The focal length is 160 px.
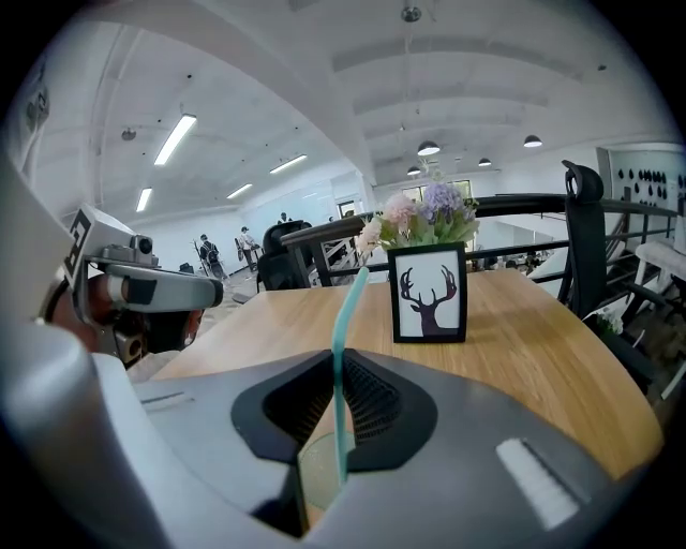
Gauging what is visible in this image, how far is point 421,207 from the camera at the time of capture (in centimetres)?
28.0

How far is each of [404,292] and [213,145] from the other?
16.336 feet

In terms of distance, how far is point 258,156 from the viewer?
3.92 m

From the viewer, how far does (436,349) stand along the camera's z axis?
288 mm

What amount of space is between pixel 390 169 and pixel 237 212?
20.295 feet

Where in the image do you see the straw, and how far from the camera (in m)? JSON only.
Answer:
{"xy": [340, 343], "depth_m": 0.102}

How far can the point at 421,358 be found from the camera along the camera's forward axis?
0.916ft

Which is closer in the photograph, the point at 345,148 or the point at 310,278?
the point at 310,278

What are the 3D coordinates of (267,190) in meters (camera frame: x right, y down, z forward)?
(-2.750, -3.038, 5.314)

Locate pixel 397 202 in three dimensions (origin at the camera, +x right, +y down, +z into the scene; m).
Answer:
(0.109, -0.138, 0.295)

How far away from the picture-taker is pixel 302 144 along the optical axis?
3.96 m

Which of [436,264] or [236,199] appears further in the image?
[236,199]

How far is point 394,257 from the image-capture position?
32.1 centimetres

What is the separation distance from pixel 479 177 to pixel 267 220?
27.092 ft

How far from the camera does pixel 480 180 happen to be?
445.3cm

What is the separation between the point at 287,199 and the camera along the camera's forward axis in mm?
5359

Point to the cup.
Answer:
(317,466)

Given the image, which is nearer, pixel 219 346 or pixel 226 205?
pixel 219 346

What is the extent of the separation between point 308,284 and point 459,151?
6754 millimetres
